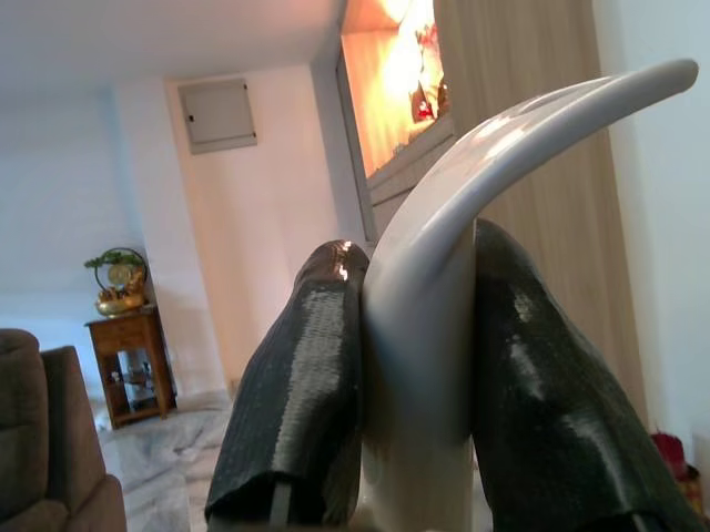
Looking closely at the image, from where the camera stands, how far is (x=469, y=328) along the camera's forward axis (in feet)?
0.226

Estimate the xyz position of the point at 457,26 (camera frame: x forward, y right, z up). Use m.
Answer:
(1.117, 0.256, 0.577)

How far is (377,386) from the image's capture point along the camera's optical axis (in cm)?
7.1

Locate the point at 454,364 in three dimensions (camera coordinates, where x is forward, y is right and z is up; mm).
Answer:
(69, 15, -16)

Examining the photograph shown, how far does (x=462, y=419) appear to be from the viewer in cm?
7.4

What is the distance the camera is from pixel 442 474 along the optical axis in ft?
0.255

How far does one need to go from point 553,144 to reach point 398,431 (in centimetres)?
5.0

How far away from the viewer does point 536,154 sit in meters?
0.062

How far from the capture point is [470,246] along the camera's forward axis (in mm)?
66

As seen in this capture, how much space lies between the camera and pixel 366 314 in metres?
0.069

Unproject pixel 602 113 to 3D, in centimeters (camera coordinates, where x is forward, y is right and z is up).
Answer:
(6.1, 3.4, 2.0)

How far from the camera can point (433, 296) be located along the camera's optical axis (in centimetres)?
6.5

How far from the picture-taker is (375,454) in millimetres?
77
